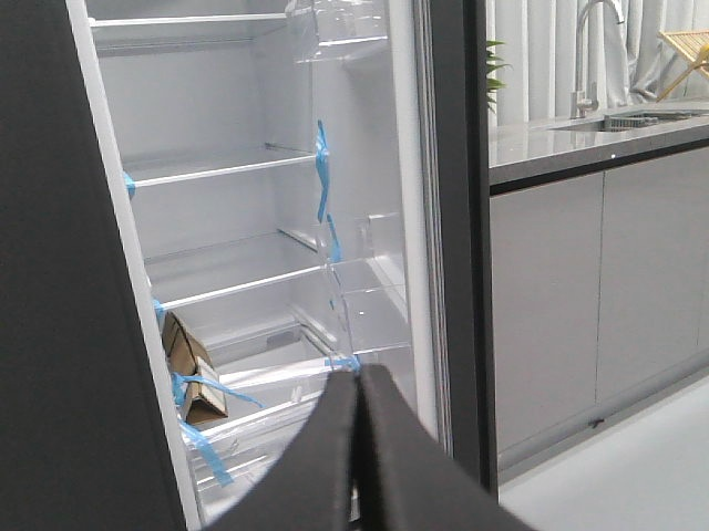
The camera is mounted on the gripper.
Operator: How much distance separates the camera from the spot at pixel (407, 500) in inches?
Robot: 2.6 in.
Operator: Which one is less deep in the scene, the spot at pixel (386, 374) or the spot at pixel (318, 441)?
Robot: The spot at pixel (318, 441).
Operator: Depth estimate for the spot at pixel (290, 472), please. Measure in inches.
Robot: 3.0 in.
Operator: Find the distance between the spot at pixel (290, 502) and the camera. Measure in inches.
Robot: 2.7 in.
